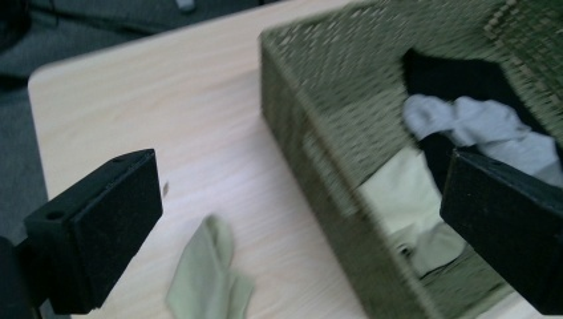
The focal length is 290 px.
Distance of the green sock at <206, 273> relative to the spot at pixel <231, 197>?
About 7.9 cm.

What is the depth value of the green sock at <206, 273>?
About 27.7 cm.

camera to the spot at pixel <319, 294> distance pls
About 27.9 cm.

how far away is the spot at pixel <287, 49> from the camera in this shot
About 28.6 cm.

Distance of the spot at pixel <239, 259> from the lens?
About 28.7 cm.

